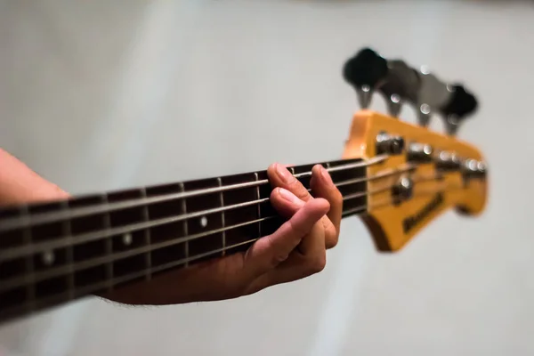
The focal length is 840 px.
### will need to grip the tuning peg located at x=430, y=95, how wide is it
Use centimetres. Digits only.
2.7

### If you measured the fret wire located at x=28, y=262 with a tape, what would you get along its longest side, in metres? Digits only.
0.048

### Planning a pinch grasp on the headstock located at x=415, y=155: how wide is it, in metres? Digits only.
0.103

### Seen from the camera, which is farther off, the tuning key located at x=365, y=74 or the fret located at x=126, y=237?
tuning key

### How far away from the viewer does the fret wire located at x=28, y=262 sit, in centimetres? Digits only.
38.2

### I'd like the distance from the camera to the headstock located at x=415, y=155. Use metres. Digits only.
0.650

